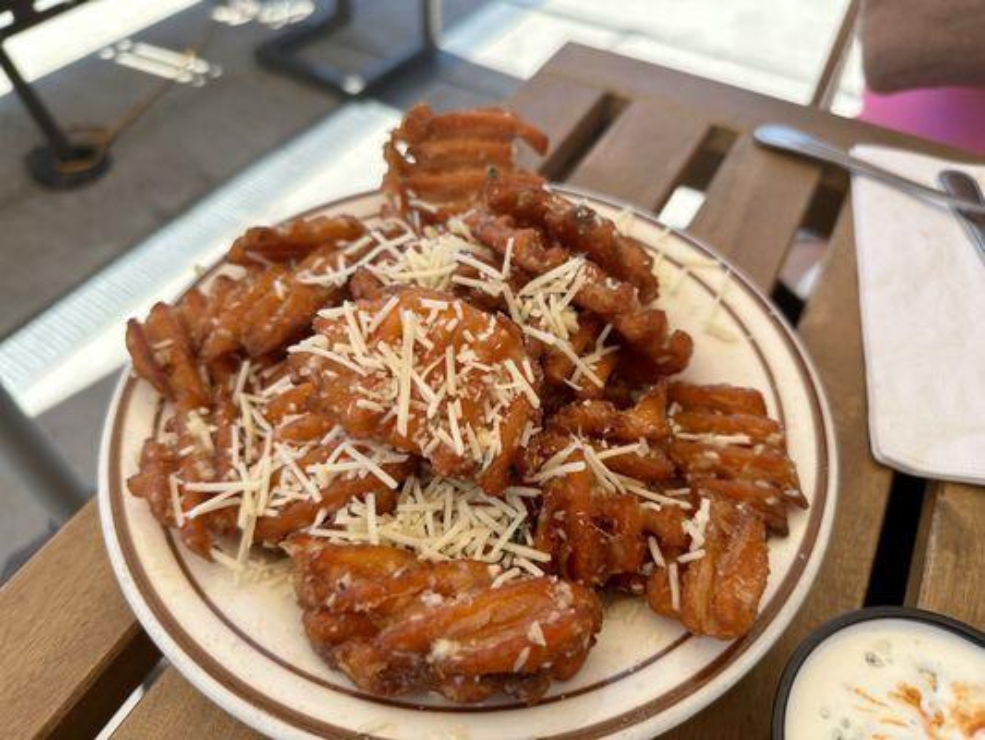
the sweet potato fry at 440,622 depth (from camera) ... 30.6 centimetres
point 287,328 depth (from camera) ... 36.6 centimetres
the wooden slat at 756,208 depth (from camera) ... 48.4 centimetres
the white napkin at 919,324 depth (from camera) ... 42.5 centimetres
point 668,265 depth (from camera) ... 40.8 centimetres
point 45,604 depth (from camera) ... 35.8 centimetres
